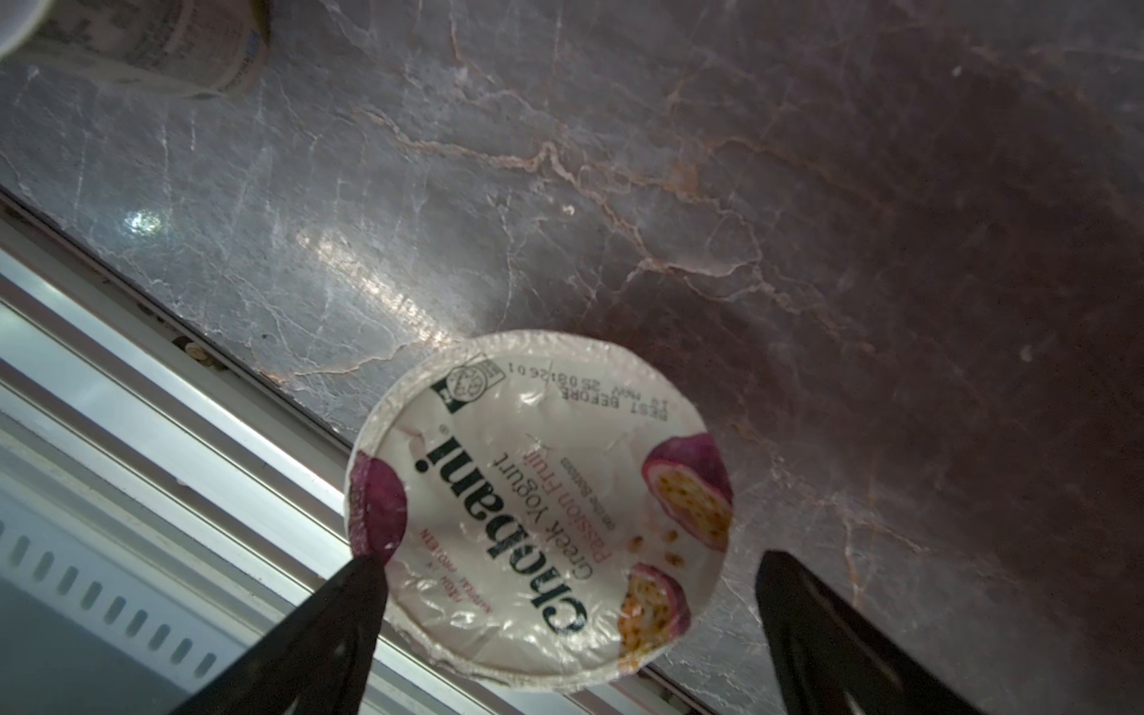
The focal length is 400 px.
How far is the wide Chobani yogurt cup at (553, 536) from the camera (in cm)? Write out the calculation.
Actual size ~ 9.3 cm
Edges: (457, 345), (623, 674)
Apparent size = sqrt((623 - 457)**2 + (674 - 345)**2) = 369 px
Depth = focal length * actual size / apparent size = 400 * 9.3 / 369 = 10.1 cm
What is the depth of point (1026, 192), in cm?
13.2
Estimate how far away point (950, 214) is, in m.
0.134
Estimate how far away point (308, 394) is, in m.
0.155
